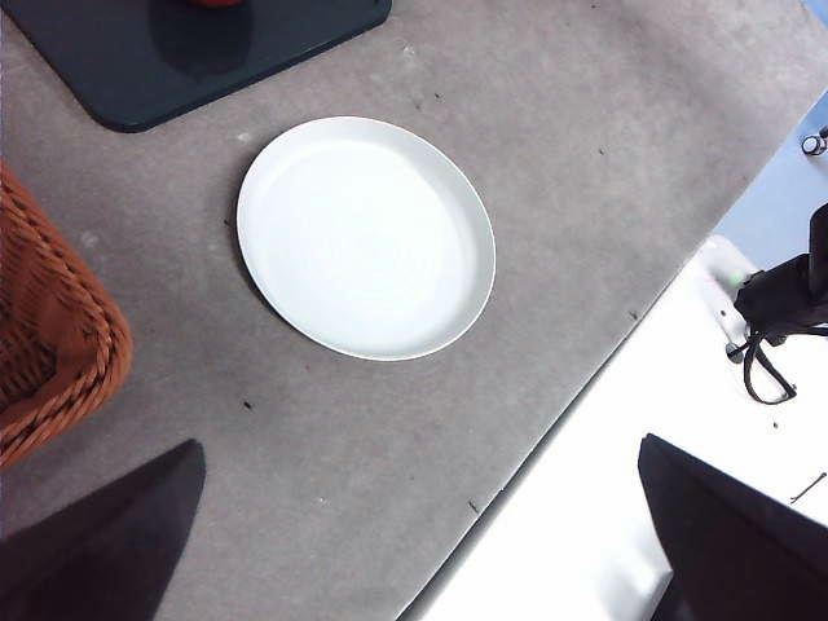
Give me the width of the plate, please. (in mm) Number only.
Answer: 190
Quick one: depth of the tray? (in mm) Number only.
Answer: 393
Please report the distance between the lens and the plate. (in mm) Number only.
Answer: 424
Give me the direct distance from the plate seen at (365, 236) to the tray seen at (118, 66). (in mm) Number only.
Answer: 197
